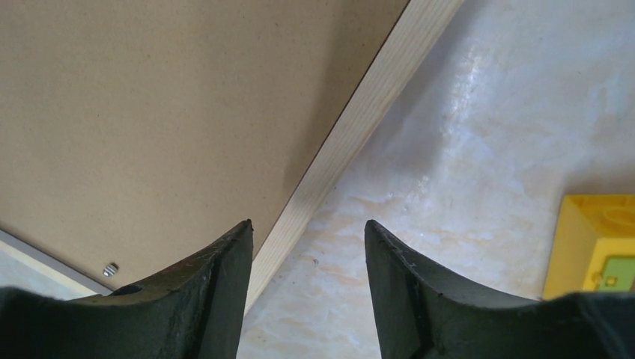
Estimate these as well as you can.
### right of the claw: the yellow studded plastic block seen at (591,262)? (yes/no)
yes

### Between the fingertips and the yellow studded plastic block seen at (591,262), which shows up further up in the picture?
the fingertips

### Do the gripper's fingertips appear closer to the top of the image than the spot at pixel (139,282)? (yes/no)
yes

